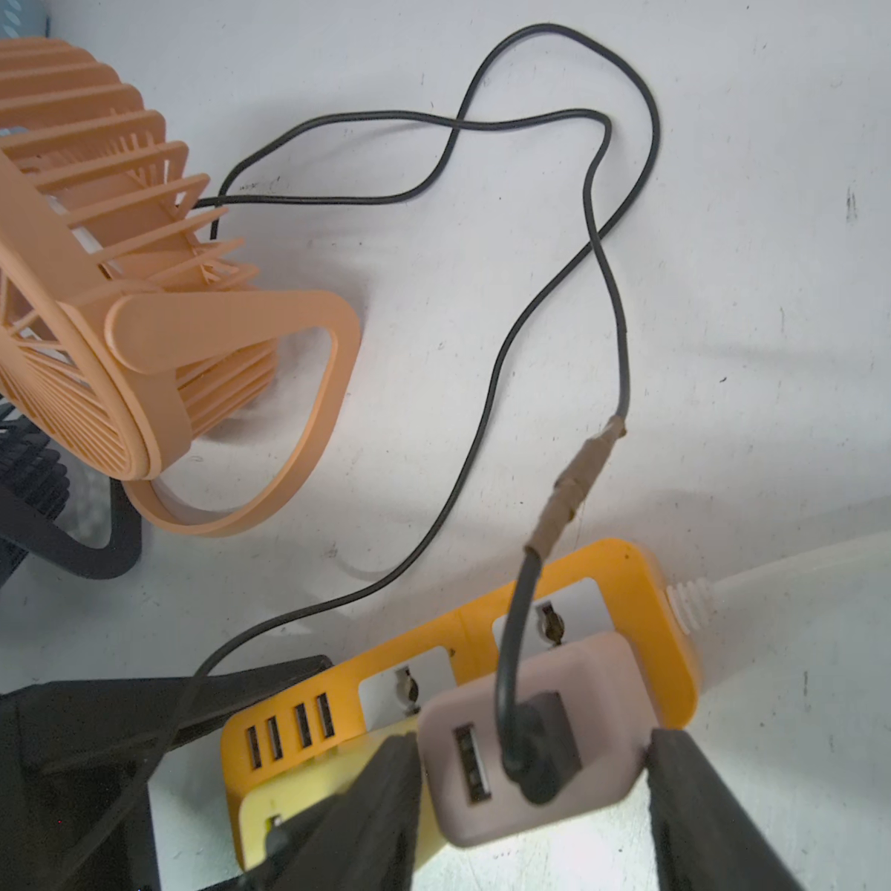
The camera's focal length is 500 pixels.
**Question:** Could you estimate how far the pink adapter located at (598, 761) is from the fingertips of the gripper (centimeters)?
**Answer:** 1.7 cm

